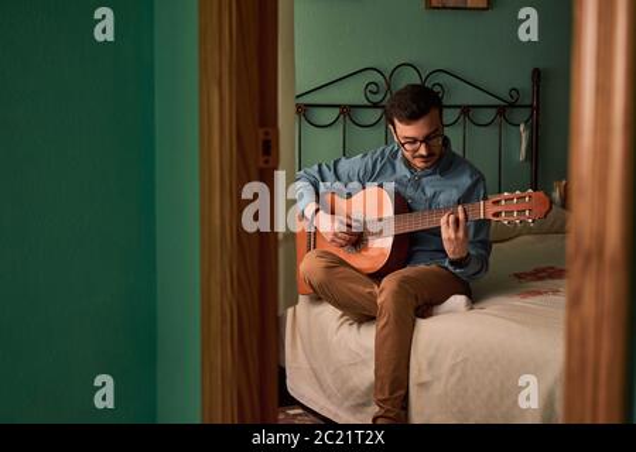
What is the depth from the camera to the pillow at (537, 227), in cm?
395.9
